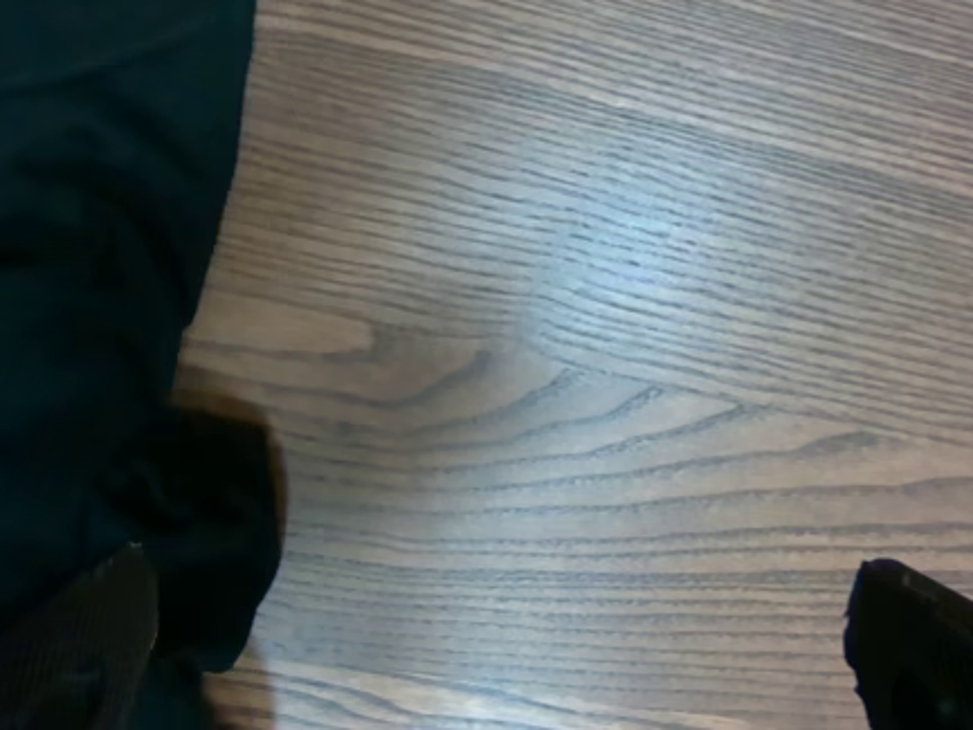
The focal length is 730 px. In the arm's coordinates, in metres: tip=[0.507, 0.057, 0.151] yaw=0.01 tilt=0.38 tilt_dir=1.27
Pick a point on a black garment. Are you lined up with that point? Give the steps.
Black garment: pixel (16, 52)
Spot straight below the gripper: (449, 382)
Offset right in the image ≈ -0.126 m
Offset up in the image ≈ 0.100 m
Image right, in the arm's axes = (cos(yaw), sin(yaw)) = (cos(0.01), sin(0.01)) = (1.000, 0.010)
Image up, in the arm's axes = (-sin(yaw), cos(yaw)) = (-0.010, 1.000)
Move = offset right · image right + offset up · image up = -0.126 · (1.000, 0.010) + 0.100 · (-0.010, 1.000) = (-0.127, 0.099) m
Goal = tip + move = (0.507, 0.057) + (-0.127, 0.099) = (0.380, 0.156) m
Distance to move = √((-0.127)² + 0.099²) = 0.161 m
Lined up (within 0.02 m)? 0.161 ≥ 0.02, so no
